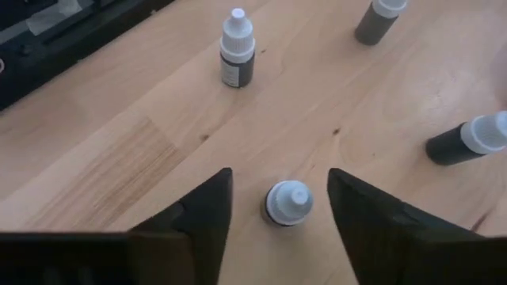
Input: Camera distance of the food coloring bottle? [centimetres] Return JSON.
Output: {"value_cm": 10}
